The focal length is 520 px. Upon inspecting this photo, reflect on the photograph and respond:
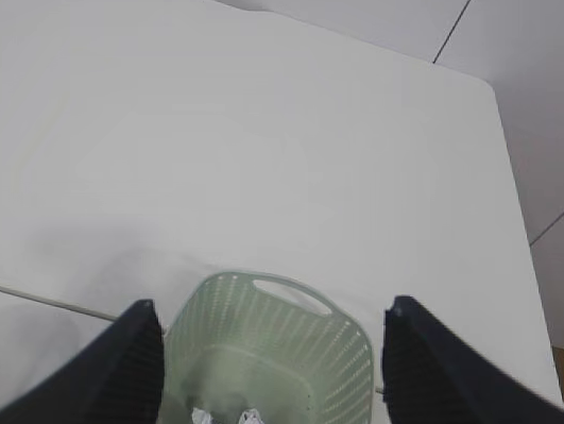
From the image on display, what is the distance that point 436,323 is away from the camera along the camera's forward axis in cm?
10.3

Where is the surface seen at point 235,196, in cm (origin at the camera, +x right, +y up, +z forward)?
(-5.3, 1.8, 58.8)

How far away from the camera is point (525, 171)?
1.027 metres

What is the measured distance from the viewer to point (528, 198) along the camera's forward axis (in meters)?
1.080

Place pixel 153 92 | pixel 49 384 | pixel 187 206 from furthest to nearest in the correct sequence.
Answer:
pixel 153 92 → pixel 187 206 → pixel 49 384

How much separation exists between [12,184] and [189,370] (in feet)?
0.867

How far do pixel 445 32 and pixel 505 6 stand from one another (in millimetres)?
91

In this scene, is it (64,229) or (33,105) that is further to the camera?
(33,105)

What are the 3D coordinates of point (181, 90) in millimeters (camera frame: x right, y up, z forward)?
(-132, 159, 680)

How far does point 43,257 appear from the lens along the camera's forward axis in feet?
1.583

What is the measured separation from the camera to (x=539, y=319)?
0.586 metres

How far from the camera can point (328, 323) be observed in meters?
0.428

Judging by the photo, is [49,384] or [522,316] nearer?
[49,384]

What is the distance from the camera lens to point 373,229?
0.610 m

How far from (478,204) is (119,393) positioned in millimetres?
660

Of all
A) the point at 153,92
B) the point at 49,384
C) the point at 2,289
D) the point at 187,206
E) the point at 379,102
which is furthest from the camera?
the point at 379,102

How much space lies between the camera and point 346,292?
542 millimetres

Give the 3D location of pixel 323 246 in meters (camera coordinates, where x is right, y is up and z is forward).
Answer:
(0.046, -0.037, 0.574)

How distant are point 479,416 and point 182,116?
2.015 feet

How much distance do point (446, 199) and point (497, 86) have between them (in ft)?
1.100

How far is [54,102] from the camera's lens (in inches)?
24.02

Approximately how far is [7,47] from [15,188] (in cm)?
23.5

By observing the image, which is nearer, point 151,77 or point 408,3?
point 151,77
